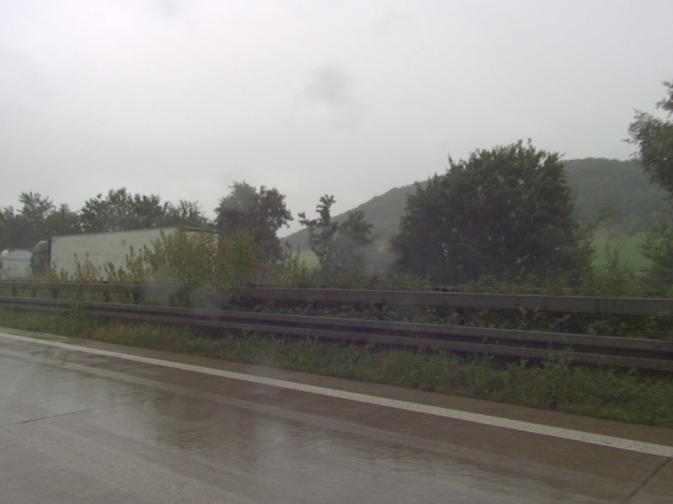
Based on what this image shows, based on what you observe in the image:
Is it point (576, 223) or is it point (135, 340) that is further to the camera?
point (576, 223)

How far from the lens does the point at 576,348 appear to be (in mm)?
6569

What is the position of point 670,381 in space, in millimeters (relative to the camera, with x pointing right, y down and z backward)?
(3347, 1264, -6062)

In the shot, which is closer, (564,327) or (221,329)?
(564,327)

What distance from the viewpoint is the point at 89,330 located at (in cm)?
1337

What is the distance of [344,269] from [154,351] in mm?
4118

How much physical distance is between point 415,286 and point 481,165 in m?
24.5

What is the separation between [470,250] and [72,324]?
25.7 metres

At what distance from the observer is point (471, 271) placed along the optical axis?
3569 cm

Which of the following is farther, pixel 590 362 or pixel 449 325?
pixel 449 325

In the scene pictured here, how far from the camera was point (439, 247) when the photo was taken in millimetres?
34635

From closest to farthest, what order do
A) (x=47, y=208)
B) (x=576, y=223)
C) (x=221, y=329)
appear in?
(x=221, y=329) → (x=576, y=223) → (x=47, y=208)

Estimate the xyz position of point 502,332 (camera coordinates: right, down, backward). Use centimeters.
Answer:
(203, 96, -737)

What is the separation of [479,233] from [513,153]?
4445 mm

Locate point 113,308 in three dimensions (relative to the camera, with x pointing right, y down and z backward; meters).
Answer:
(-5.51, 1.37, -14.59)

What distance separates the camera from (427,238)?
34769 mm

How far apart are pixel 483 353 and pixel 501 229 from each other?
25823 millimetres

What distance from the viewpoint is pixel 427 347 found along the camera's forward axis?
25.4 ft

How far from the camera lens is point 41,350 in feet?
38.8

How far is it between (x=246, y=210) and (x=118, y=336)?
33.1 m

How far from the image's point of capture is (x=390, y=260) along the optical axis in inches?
1482

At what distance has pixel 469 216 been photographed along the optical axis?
103ft

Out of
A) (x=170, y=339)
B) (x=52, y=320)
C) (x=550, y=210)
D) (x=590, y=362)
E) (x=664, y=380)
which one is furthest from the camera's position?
(x=550, y=210)
